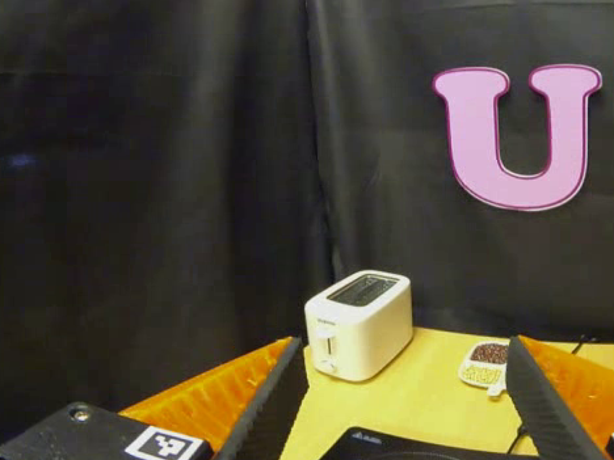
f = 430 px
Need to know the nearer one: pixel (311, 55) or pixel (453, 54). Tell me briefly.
I'd say pixel (453, 54).
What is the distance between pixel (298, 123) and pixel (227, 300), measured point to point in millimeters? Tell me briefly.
Close to 419 mm.
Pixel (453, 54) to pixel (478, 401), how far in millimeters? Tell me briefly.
About 677 mm apart.
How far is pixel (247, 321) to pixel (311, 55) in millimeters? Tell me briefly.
Somewhere around 626 mm.
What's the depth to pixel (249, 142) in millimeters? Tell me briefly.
Somewhere near 739 mm.
